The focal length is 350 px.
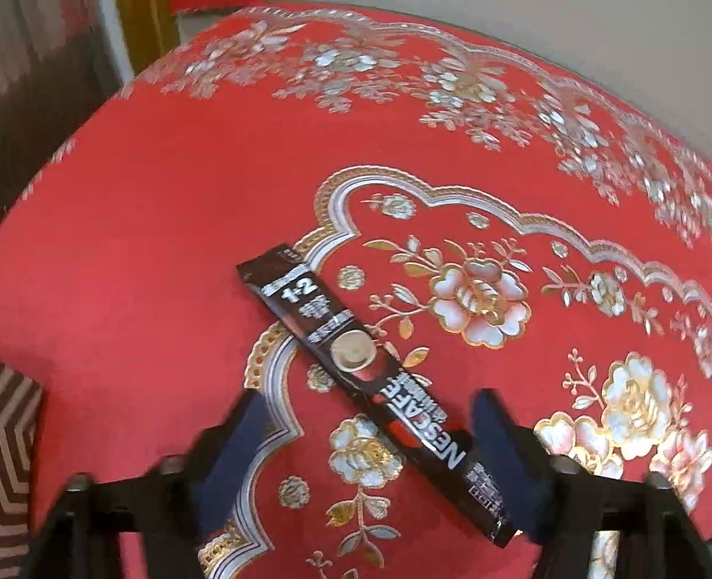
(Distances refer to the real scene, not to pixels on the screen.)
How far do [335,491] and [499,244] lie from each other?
0.454 ft

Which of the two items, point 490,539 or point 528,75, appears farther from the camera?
point 528,75

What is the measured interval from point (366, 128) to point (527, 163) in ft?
0.36

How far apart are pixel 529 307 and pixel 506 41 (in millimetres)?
388

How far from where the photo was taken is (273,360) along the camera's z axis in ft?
0.43

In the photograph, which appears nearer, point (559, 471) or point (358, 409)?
point (559, 471)

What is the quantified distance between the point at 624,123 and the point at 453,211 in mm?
314

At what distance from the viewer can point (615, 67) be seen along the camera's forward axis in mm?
298

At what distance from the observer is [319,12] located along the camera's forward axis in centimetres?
31.8

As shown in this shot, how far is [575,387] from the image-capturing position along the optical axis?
0.14 metres

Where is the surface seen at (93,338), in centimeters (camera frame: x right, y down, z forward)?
(-12.0, 2.1, 12.7)

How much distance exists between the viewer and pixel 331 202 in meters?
0.17

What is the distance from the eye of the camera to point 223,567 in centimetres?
9.1

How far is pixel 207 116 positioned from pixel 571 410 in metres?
0.27

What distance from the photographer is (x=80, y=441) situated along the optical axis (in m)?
0.10

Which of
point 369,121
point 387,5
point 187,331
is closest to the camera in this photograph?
point 187,331

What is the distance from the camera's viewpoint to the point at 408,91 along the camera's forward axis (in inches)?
9.16

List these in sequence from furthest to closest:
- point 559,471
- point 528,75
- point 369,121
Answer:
point 528,75 > point 369,121 > point 559,471

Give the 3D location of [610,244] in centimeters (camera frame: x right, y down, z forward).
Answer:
(16.3, -3.0, 18.3)

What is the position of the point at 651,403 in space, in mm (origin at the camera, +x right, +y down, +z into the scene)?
(160, 61, 134)

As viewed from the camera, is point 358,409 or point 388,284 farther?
point 388,284

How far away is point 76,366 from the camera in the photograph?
0.12 metres

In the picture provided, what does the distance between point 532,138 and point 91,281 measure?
0.30m
